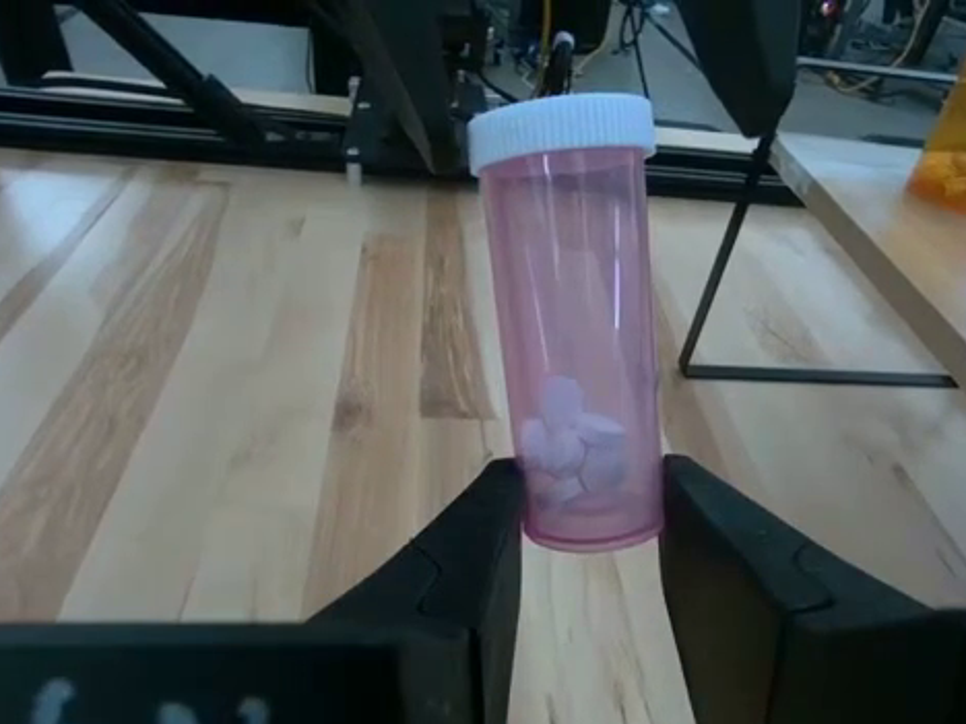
Q1. Please estimate the real-world length of the pink bottle, taking its longest visible dimension.
A1. 63 mm.

Q2. Measured side to side, is the pink bottle larger than 9.9 mm?
A2. Yes.

Q3. Can you tell how far the pink bottle is from the camera?
A3. 86 mm.

